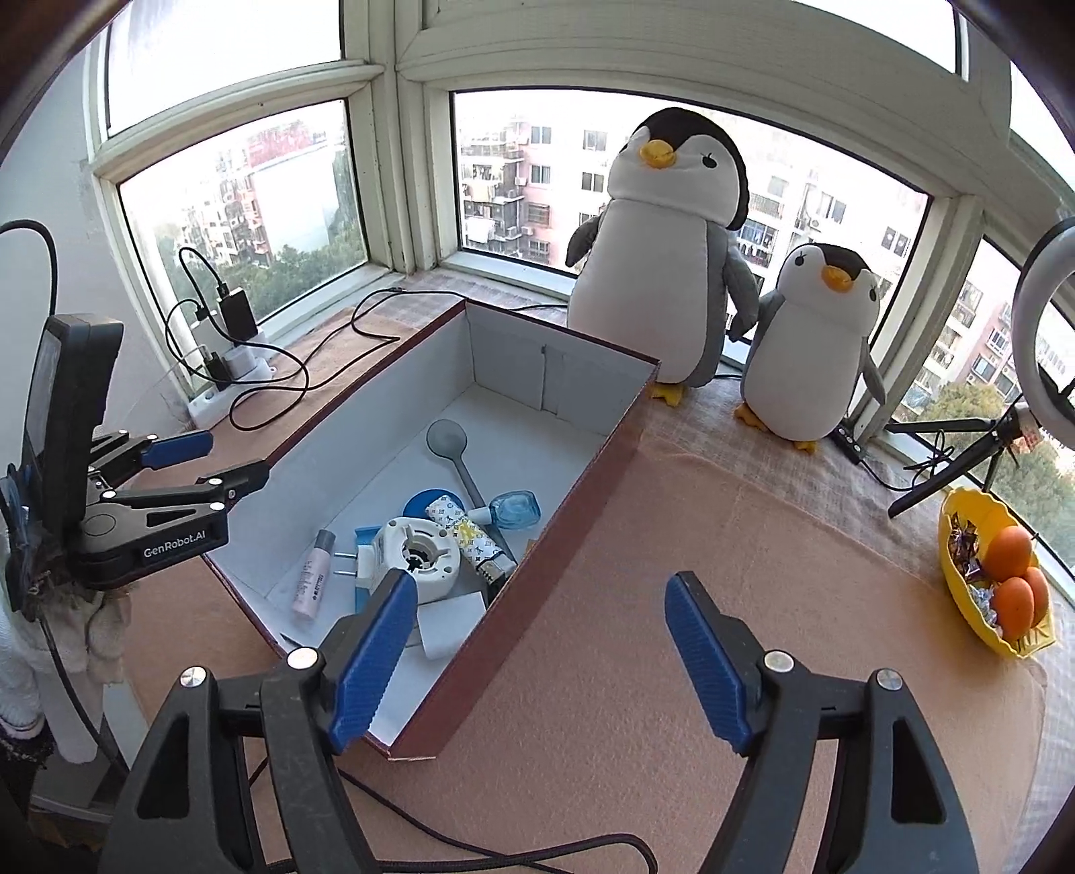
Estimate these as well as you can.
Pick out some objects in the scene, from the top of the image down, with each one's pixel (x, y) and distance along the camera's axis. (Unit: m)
1. penguin plush toy: [664, 260]; 0.344 m
2. penguin plush toy: [808, 354]; 0.325 m
3. white power strip: [207, 409]; 0.382 m
4. open cardboard box: [554, 413]; 0.408 m
5. gray spoon: [446, 439]; 0.371 m
6. blue transparent bottle: [517, 509]; 0.320 m
7. white round plastic part: [421, 548]; 0.281 m
8. small white box: [444, 625]; 0.253 m

